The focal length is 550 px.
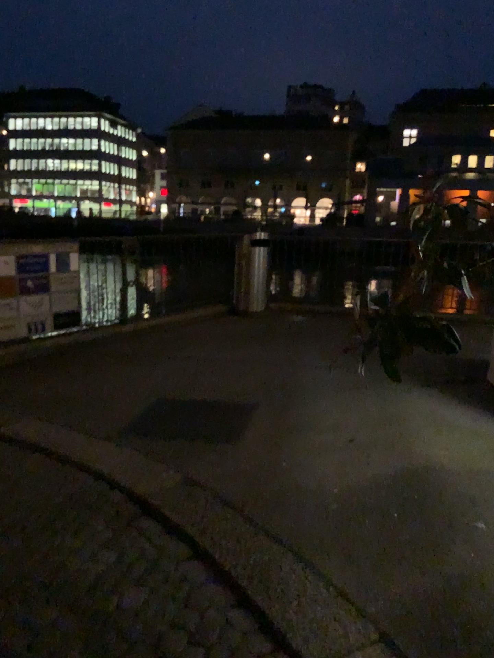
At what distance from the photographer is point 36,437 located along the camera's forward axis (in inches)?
141

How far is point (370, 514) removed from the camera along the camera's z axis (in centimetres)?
262

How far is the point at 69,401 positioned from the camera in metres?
4.25

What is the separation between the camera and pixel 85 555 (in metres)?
2.32

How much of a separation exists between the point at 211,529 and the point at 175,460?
78cm

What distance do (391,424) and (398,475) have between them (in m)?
0.77

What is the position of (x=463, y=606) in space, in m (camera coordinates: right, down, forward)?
(0.79, 1.03, 1.98)

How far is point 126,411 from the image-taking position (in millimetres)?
4039

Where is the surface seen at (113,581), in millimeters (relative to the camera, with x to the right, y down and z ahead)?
(-523, 1023, 2158)

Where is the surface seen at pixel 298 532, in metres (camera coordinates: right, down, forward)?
(0.24, 0.95, 2.48)

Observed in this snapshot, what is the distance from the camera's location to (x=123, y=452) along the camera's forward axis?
336 centimetres

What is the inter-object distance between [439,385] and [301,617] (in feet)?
9.78

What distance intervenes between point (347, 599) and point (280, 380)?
2824mm

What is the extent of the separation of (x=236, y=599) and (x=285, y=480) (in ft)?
3.17

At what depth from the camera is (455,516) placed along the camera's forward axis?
2.57 meters

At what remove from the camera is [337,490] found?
2.86 m

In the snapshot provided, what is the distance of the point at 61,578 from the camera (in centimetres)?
216
